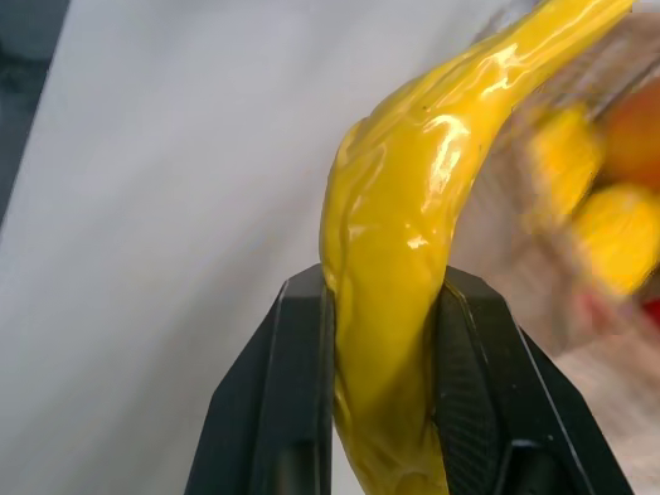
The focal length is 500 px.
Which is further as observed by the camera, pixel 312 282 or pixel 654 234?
pixel 654 234

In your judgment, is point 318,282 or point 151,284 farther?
point 151,284

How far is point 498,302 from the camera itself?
0.244ft

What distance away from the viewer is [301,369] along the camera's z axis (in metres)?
0.065

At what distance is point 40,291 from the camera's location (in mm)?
218

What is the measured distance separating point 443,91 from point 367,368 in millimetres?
47

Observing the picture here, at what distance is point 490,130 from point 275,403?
0.056m

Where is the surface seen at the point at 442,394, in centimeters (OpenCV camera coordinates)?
(1.7, 2.3, 7.7)

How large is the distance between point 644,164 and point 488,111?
0.657 ft

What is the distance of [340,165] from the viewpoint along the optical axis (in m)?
0.085

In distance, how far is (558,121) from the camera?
0.235m

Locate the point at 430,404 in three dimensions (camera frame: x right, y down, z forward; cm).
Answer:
(1.7, 2.6, 8.4)

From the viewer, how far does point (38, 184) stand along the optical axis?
9.45 inches

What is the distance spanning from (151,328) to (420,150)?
0.576ft

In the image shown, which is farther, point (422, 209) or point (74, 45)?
point (74, 45)

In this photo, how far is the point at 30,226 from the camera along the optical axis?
0.754 ft

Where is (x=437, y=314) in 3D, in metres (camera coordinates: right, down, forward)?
(0.018, 0.011, 0.081)

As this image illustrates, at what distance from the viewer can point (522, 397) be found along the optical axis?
6.3 cm

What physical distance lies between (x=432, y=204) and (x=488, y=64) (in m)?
0.027

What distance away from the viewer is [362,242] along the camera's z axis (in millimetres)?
80

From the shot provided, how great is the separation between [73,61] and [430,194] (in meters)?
0.277
